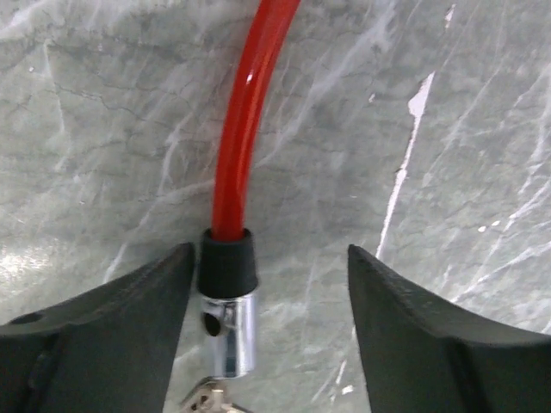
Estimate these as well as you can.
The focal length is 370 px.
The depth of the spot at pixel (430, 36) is 16.3 cm.
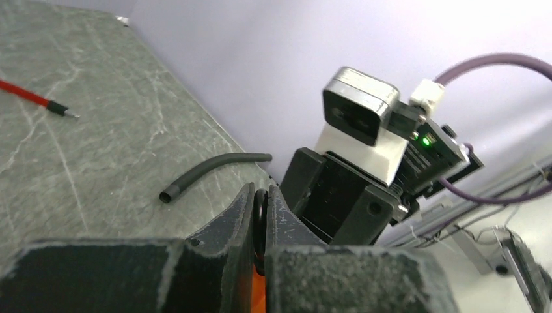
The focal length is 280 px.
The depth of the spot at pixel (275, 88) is 76.0 cm.
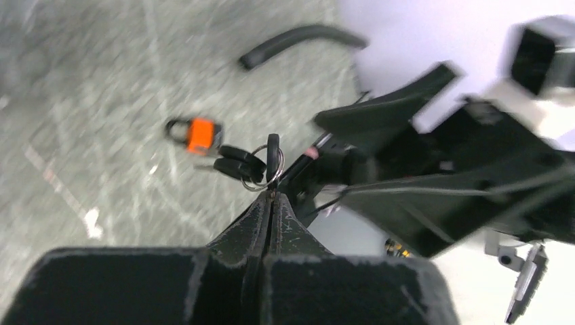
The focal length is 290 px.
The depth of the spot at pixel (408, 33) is 62.5 cm.
